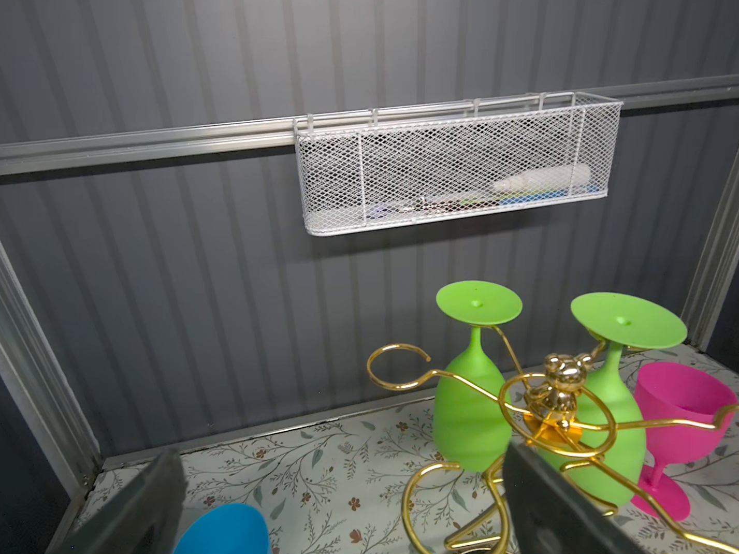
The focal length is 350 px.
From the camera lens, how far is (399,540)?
45.3 cm

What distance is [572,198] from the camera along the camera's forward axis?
18.14 inches

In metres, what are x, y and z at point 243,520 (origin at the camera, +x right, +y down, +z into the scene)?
(-0.121, 0.215, 0.328)

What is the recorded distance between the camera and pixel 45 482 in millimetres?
501

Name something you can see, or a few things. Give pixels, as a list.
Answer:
- blue wine glass [223,543]

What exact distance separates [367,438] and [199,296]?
1.144 feet

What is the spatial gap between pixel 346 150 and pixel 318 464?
44.3cm

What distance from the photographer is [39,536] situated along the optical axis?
0.479 meters

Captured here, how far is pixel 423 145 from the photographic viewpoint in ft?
1.293

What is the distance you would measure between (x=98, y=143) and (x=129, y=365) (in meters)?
0.324

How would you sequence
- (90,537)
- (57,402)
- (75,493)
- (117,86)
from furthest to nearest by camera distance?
1. (75,493)
2. (57,402)
3. (117,86)
4. (90,537)

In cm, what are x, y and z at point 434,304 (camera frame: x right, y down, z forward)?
(11.3, 4.6, 63.5)

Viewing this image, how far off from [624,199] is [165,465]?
2.507 feet

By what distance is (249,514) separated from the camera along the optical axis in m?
0.324

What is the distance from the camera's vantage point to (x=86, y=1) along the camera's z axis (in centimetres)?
35.9

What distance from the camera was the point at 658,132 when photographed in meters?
0.604

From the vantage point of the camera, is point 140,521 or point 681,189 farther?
point 681,189

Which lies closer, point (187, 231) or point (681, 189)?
point (187, 231)
